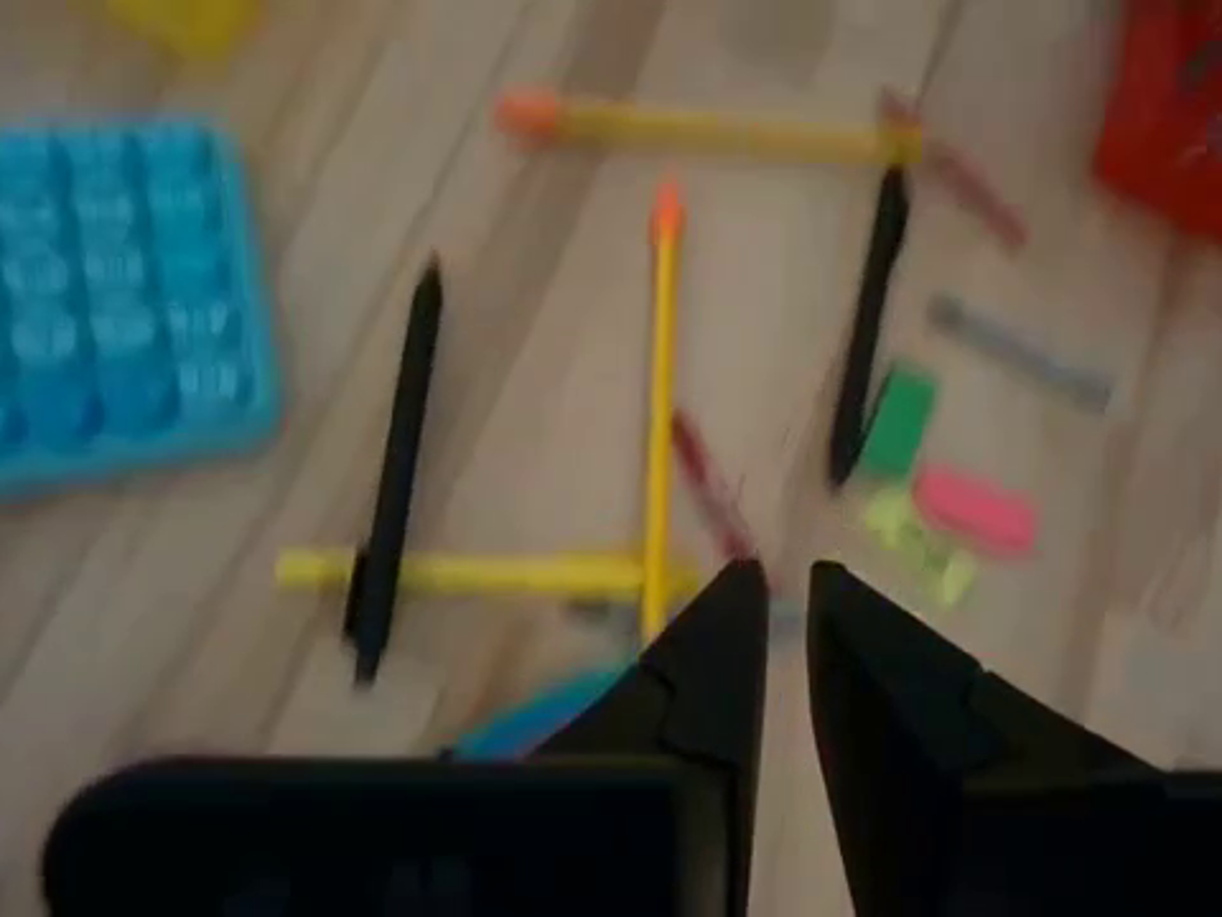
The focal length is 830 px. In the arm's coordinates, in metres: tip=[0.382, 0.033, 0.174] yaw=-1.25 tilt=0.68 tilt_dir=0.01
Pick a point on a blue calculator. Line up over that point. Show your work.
Blue calculator: pixel (92, 370)
Spot straight below the gripper: (626, 672)
Error right in the image ≈ -0.163 m
Error up in the image ≈ 0.081 m
Image right, in the arm's axes = (cos(yaw), sin(yaw)) = (cos(-1.25), sin(-1.25)) = (0.315, -0.949)
Image up, in the arm's axes = (-sin(yaw), cos(yaw)) = (0.949, 0.315)
Move = error right × image right + error up × image up = -0.163 × (0.315, -0.949) + 0.081 × (0.949, 0.315) = (0.026, 0.180) m
Goal = tip + move = (0.382, 0.033) + (0.026, 0.180) = (0.408, 0.213) m
Length of the move = √(0.026² + 0.180²) = 0.182 m
Already lined up (within 0.02 m)? 0.182 ≥ 0.02, so no
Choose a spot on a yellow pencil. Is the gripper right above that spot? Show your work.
Yellow pencil: pixel (540, 115)
Spot straight below the gripper: (626, 672)
Error right in the image ≈ -0.042 m
Error up in the image ≈ 0.199 m
Image right, in the arm's axes = (cos(yaw), sin(yaw)) = (cos(-1.25), sin(-1.25)) = (0.315, -0.949)
Image up, in the arm's axes = (-sin(yaw), cos(yaw)) = (0.949, 0.315)
Move = error right × image right + error up × image up = -0.042 × (0.315, -0.949) + 0.199 × (0.949, 0.315) = (0.176, 0.103) m
Goal = tip + move = (0.382, 0.033) + (0.176, 0.103) = (0.558, 0.136) m
Length of the move = √(0.176² + 0.103²) = 0.204 m
Lined up (within 0.02 m)? 0.204 ≥ 0.02, so no
